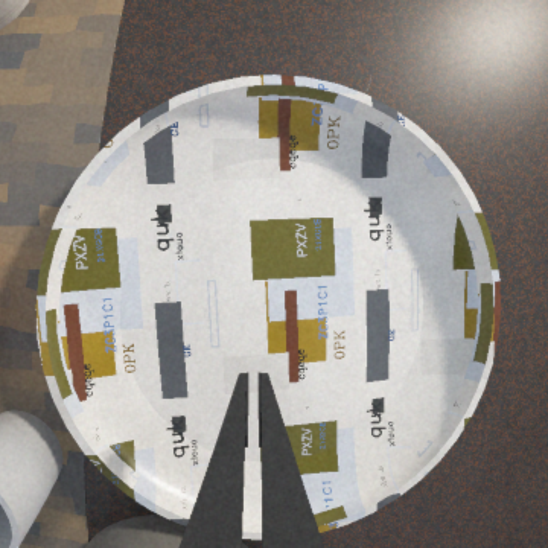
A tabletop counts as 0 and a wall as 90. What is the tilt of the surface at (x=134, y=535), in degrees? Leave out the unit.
90

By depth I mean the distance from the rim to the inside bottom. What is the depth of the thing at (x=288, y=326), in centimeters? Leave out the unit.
2.4

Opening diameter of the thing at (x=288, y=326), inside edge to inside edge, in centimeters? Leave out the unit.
21.7

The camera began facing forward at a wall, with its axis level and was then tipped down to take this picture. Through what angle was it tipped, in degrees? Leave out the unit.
81

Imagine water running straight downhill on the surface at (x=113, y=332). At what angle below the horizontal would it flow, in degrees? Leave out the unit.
18

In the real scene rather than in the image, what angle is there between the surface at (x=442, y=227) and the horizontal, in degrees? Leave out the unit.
29

